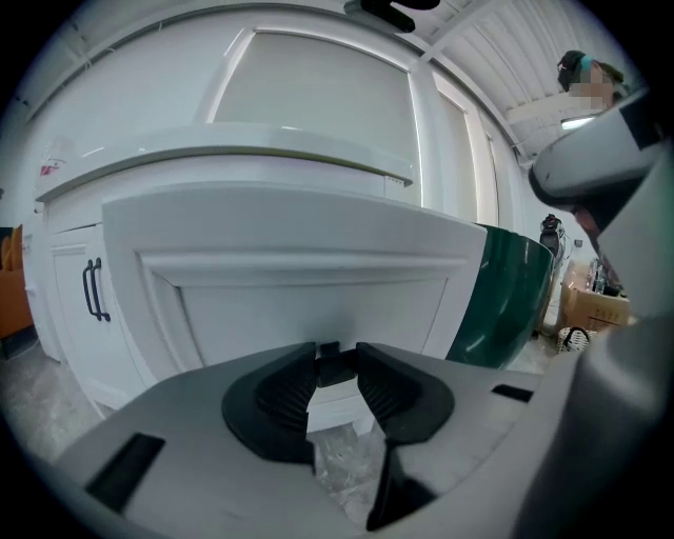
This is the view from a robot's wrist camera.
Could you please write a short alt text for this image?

Fisheye view of a gripper facing white cabinetry in a bright room.

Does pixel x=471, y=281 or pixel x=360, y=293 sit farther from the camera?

pixel x=471, y=281

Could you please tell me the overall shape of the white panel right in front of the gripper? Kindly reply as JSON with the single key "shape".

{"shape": "rectangular"}

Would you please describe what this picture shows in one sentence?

A wide-angle wrist-camera view shows a gripper with dark fingers in front of a white panelled cabinet front, with a glossy dark green object to the right and a bright white room behind.

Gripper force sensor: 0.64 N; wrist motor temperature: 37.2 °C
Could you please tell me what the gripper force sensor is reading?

The gripper force sensor is reading 0.64 N.

